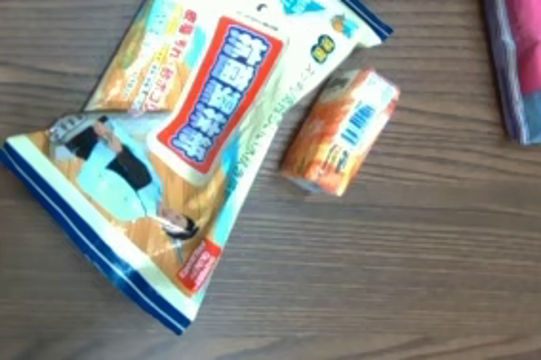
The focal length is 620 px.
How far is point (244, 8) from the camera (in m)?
0.357
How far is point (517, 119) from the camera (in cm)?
41.3
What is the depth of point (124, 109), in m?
0.355
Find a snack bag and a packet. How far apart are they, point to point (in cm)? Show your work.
Snack bag: at (140, 168), depth: about 33.5 cm
Packet: at (355, 101), depth: about 35.9 cm
Gap across the image: about 12.7 cm
Depth gap = 35.9 - 33.5 = 2.4 cm
Straight-line distance = sqrt(gap across the image^2 + depth gap^2) = sqrt(12.7^2 + 2.4^2) = 12.9 cm
